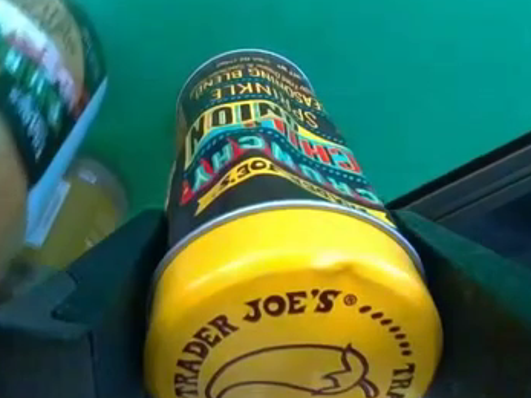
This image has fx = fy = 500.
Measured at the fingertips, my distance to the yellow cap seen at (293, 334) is 40mm.
